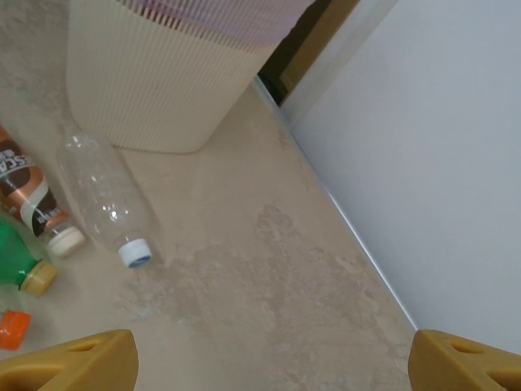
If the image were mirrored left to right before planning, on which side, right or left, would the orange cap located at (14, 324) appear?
Right
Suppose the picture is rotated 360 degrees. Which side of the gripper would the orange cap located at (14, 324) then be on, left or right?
Left
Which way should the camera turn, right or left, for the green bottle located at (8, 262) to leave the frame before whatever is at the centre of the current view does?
Right
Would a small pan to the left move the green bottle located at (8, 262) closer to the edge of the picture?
No
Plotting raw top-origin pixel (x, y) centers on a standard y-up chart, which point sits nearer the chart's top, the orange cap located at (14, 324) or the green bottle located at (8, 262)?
The orange cap
